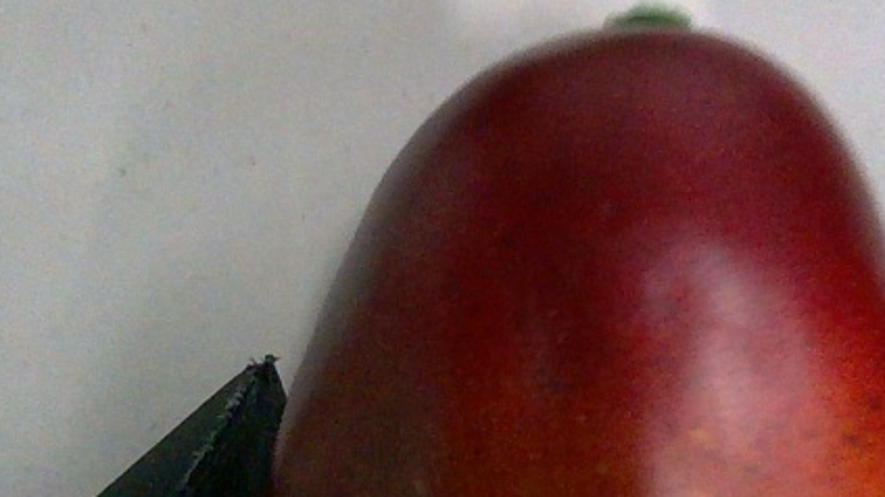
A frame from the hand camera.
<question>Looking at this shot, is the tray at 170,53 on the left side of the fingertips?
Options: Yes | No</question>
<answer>Yes</answer>
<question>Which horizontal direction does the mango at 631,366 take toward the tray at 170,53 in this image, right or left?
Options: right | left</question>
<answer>left</answer>
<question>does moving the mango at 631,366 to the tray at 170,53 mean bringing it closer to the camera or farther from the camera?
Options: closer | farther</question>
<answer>farther</answer>
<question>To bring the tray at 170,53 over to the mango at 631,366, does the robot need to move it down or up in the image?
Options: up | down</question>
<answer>down</answer>
